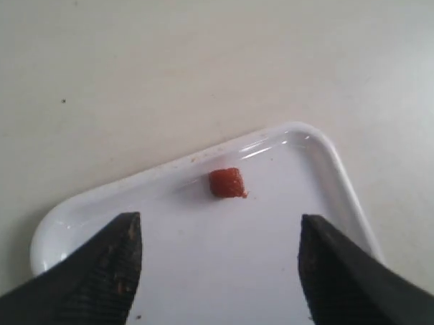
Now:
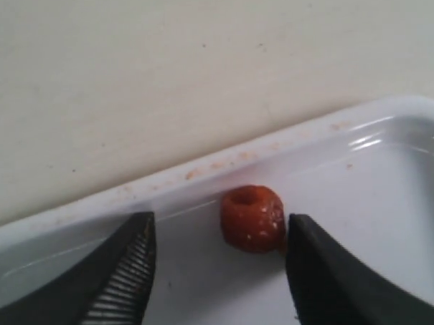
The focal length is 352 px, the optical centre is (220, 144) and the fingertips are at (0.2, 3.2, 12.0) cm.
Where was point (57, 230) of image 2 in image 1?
[120, 192]
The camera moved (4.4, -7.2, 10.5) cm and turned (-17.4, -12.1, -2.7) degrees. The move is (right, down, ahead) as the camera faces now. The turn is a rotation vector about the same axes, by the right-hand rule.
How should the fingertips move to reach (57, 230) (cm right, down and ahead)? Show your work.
Match in image 1: (120, 192)
Lens distortion: small
Corrected for the turn = (120, 192) rotated by (17.4, 12.1, 2.7) degrees = (197, 81)
Parallax in y = 81 − 230 = -149 px
Pixels from centre = 81 − 144 = -63 px
Depth = (focal length × move down − pixels from centre × move ahead) ÷ parallax = (352 × (-7.2) − (-63) × 10.5) ÷ (-149) = (-2534.4 − (-661.5)) ÷ (-149) = -1872.9 ÷ (-149) = 12.6 cm
Right of the camera = (x − centre x) × depth ÷ focal length = (57 − 220) × 12.6 ÷ 352 = -5.8 cm
Down from the camera = (y − centre y) × depth ÷ focal length = (230 − 144) × 12.6 ÷ 352 = 3.1 cm
From the fingertips = (right, down, depth) − fingertips = (-5.8, 3.1, 12.6) − (0.2, 3.2, 12.0) = (-6.0, -0.1, 0.6) cm
Would the fingertips close on that exact spot? no
